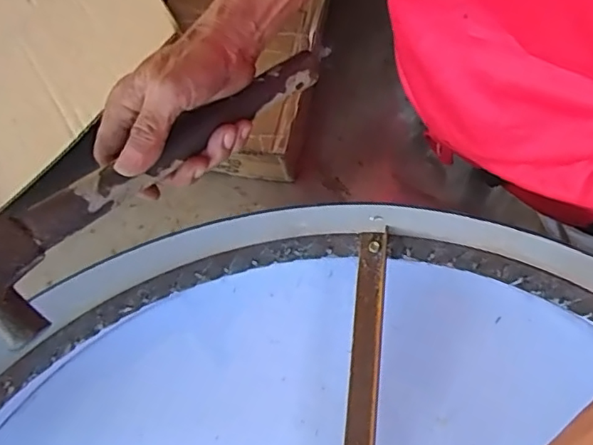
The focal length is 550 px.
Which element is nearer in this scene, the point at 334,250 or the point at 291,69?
the point at 291,69

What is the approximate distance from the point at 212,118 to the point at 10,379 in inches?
12.17

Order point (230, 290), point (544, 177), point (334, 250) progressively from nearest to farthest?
point (544, 177) → point (334, 250) → point (230, 290)

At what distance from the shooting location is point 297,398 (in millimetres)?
561

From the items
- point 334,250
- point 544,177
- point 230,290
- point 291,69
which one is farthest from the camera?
point 230,290

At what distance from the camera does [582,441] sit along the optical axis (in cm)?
31.7

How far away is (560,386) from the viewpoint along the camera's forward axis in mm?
518

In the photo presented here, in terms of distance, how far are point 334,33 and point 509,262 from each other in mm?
356

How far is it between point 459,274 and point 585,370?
0.158 m

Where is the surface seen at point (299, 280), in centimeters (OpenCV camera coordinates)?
(0.6, 6.4, 59.3)

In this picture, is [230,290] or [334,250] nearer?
[334,250]

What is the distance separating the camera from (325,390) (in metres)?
0.553

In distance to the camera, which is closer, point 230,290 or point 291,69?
point 291,69

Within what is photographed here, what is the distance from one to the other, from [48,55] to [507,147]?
508mm

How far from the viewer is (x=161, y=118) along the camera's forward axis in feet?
1.261

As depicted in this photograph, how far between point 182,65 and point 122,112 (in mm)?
56

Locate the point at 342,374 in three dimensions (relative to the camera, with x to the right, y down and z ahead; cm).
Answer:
(4.9, 15.6, 55.8)

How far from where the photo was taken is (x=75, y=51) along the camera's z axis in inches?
24.89

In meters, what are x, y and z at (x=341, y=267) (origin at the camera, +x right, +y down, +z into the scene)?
(0.051, 0.050, 0.596)

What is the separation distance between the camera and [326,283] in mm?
594

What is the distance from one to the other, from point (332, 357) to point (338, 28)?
390mm

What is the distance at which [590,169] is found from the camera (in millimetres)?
373

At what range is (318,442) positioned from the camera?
543 millimetres
